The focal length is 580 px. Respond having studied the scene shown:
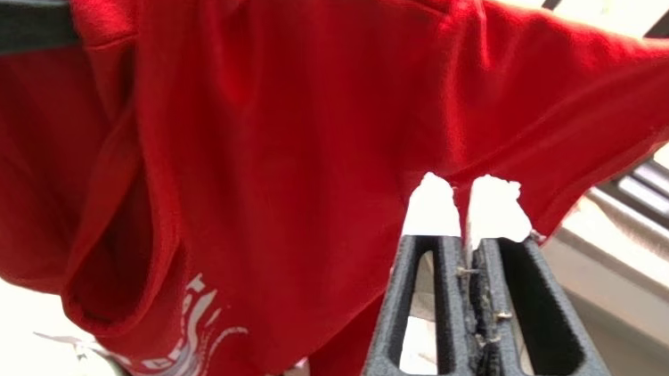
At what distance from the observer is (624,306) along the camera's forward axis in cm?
97.8

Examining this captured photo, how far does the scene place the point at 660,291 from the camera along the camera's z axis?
2.968 ft

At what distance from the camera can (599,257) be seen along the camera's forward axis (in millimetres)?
930

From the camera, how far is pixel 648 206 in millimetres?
857

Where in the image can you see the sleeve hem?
(606, 119)

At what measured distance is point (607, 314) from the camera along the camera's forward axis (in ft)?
3.320

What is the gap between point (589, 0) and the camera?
791 millimetres

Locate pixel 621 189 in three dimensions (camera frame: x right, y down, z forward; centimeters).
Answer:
(46.4, 0.1, 87.8)

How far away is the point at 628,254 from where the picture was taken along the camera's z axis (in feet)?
2.907

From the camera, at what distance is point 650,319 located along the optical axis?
967 millimetres

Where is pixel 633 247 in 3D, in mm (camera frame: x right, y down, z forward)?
(485, 95, 873)
